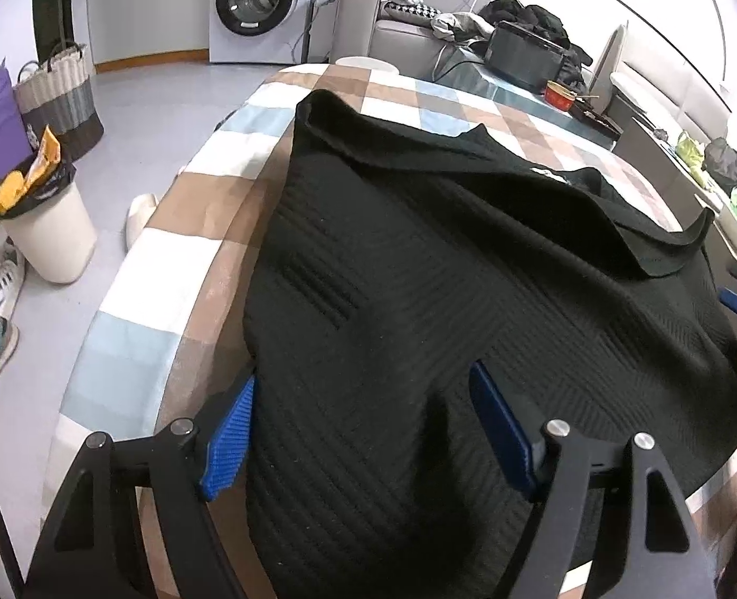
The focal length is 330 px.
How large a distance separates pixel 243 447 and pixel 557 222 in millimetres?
236

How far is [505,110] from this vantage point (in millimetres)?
455

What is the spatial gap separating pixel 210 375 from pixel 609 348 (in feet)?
0.811

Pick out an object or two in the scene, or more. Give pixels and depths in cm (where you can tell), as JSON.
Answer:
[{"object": "black garment", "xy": [431, 313], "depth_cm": 16.7}, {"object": "checked tablecloth", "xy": [167, 281], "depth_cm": 17.9}, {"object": "small white label", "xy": [547, 171]}]

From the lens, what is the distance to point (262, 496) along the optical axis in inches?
3.90

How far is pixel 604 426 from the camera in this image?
138 millimetres

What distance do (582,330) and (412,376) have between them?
0.411 feet

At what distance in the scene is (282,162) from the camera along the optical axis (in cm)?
26.2

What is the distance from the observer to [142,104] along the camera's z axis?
4.163ft

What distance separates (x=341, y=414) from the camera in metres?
0.125

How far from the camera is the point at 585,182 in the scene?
32.5 centimetres

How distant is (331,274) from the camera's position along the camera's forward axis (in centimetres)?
16.1

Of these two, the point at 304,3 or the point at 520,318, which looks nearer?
the point at 520,318

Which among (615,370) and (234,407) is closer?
(234,407)

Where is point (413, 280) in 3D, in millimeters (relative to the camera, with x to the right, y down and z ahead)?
(24, -10, 176)

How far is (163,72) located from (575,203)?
258.5cm

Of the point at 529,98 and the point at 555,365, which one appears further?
the point at 529,98

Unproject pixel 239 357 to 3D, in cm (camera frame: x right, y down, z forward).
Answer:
(-6.9, 3.2, 16.5)
